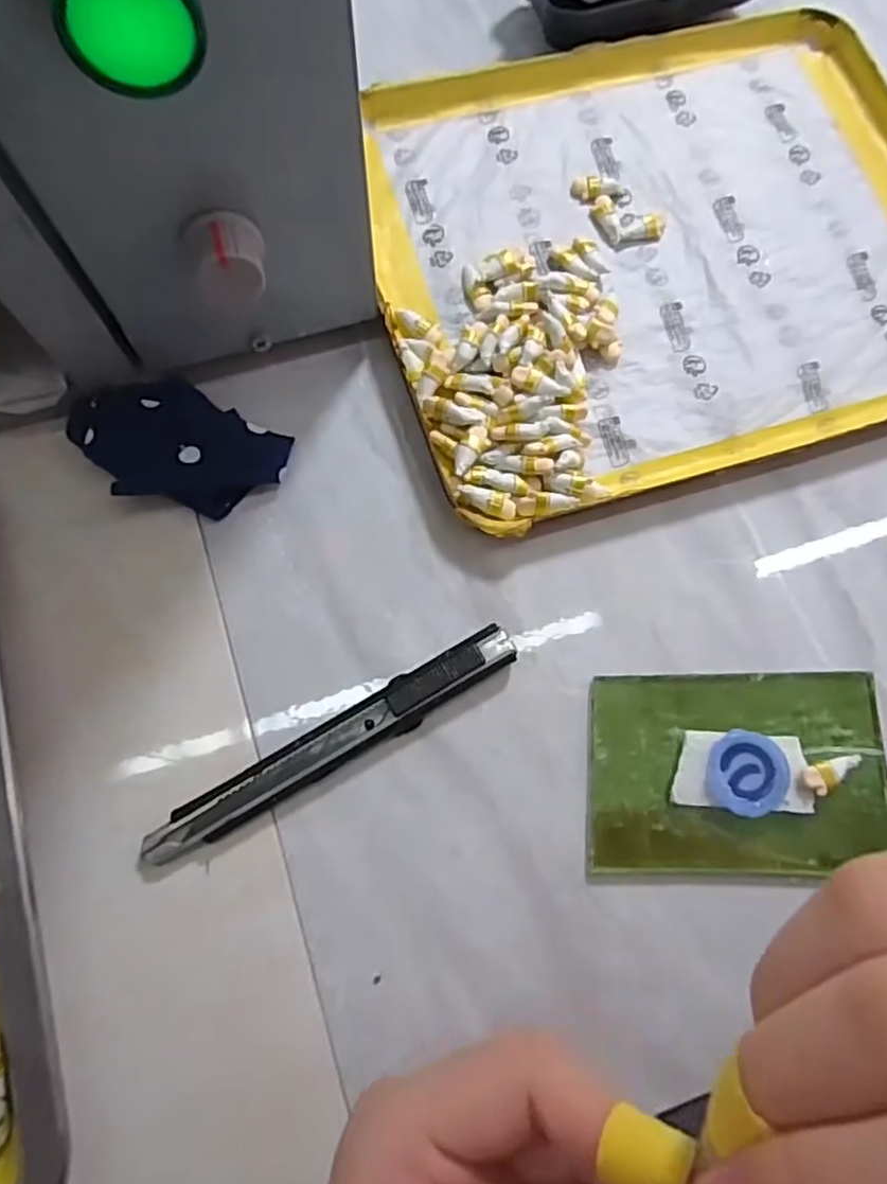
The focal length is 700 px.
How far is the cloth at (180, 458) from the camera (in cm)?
25.7
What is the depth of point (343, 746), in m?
0.229
